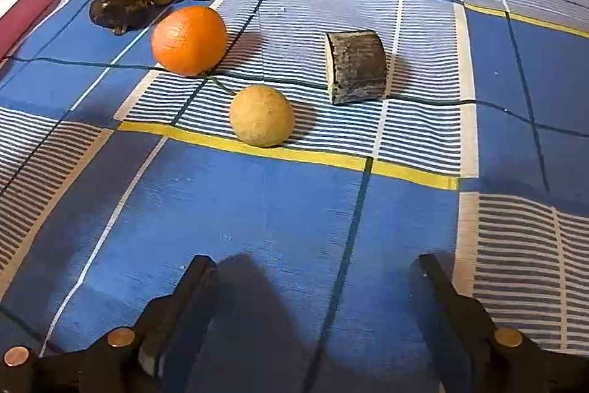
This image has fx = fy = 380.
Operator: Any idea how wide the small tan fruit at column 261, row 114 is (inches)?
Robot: 1.0 inches.
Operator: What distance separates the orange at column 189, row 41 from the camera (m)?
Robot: 0.176 meters.
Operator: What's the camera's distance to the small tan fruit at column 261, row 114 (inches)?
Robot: 5.9 inches.
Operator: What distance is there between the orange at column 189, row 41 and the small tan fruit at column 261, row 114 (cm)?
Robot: 6.3 centimeters.
